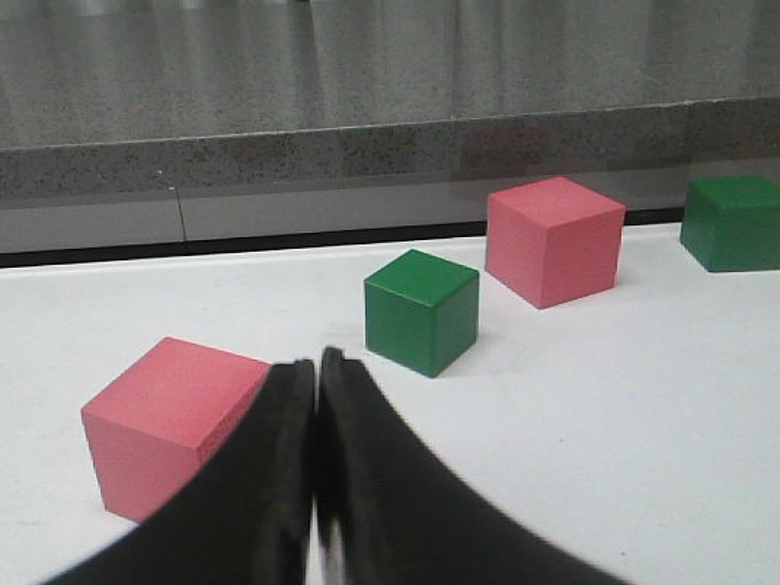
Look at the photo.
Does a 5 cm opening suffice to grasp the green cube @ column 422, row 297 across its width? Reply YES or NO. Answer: NO.
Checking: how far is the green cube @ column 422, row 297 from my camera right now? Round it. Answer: The depth is 38 cm.
